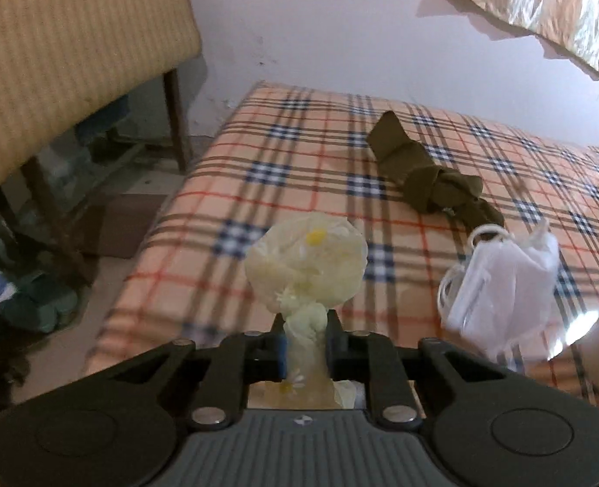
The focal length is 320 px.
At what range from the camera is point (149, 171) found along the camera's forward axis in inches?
42.43

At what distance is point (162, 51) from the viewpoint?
61.0 centimetres

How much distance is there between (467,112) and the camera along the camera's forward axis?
0.880m

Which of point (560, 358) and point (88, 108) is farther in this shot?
point (88, 108)

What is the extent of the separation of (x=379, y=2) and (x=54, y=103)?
2.738ft

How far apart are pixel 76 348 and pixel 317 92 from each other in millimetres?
748

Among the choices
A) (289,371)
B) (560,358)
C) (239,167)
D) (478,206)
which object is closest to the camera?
(289,371)

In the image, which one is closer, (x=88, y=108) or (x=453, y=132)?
(x=453, y=132)

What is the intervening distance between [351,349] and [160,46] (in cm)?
77.5

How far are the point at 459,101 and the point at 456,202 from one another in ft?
2.676

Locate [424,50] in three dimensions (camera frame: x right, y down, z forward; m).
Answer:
(0.364, -0.568, 0.781)

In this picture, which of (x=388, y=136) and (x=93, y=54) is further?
(x=93, y=54)

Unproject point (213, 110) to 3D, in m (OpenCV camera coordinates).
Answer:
(-0.295, -0.453, 1.023)

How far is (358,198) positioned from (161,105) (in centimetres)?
96.5

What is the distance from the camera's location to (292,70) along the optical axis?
0.900 m

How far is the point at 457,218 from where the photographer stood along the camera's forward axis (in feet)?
0.937

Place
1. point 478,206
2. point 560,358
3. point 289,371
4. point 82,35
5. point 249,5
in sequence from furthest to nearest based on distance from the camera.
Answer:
point 249,5, point 82,35, point 478,206, point 560,358, point 289,371

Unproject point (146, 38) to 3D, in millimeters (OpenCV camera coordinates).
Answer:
(-340, -452, 555)

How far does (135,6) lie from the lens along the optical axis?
489mm

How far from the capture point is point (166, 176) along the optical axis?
3.471 feet

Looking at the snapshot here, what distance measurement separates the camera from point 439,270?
24.3 cm

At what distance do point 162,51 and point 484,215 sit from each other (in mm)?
731

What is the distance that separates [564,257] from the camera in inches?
10.10
